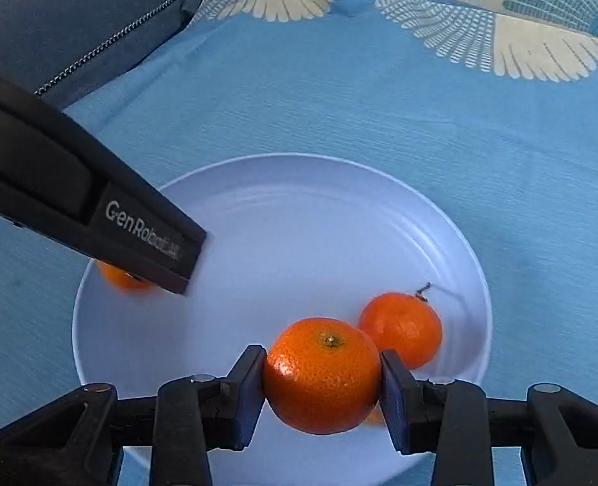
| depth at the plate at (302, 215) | 268 mm |
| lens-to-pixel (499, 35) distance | 416 mm |
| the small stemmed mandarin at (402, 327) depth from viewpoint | 192 mm |
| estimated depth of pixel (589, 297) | 230 mm |
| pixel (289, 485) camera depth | 168 mm |
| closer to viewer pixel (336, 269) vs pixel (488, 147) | pixel (336, 269) |
